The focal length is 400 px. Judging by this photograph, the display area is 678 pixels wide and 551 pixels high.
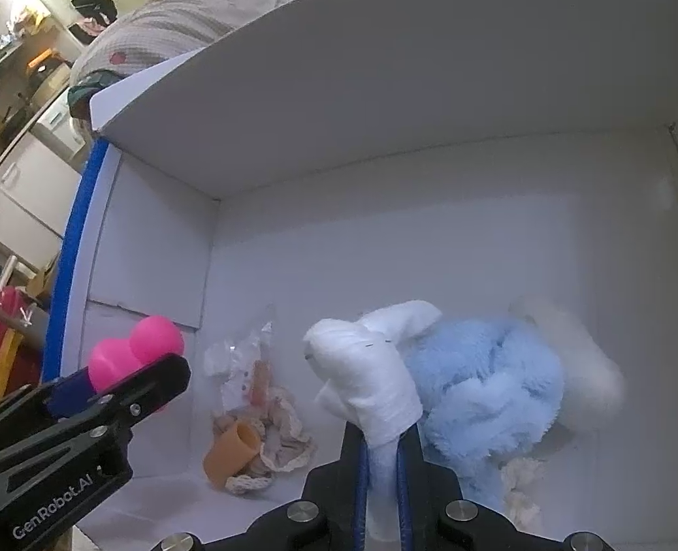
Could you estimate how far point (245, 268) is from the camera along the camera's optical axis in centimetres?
27.9

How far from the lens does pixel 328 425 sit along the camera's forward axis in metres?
0.21

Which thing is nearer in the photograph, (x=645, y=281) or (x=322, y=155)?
(x=645, y=281)

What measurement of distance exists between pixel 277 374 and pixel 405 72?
0.18m

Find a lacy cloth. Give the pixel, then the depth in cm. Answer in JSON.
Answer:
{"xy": [281, 448], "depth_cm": 21.0}

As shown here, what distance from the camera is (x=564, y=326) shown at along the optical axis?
13.6cm

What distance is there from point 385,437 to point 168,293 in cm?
21.4

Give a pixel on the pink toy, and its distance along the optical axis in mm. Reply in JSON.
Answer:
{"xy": [134, 357], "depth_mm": 166}

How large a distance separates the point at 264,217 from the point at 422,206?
4.70 inches

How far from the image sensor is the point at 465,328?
0.442 ft

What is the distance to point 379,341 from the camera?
116mm

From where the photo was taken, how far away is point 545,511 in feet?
0.45

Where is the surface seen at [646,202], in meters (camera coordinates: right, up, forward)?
(0.150, 0.043, 0.155)

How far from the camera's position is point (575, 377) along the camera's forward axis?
118mm

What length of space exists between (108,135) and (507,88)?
24.0 cm

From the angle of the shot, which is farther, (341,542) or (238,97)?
(238,97)

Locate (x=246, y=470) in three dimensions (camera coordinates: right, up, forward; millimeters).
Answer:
(-57, -113, 213)

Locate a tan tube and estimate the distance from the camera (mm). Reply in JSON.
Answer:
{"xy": [232, 452], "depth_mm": 212}

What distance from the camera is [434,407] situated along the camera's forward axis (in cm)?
11.6

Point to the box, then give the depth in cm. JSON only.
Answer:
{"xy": [451, 76], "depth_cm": 17.2}

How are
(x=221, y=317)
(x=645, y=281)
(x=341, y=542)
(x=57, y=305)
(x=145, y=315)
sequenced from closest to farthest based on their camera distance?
(x=341, y=542), (x=645, y=281), (x=57, y=305), (x=145, y=315), (x=221, y=317)
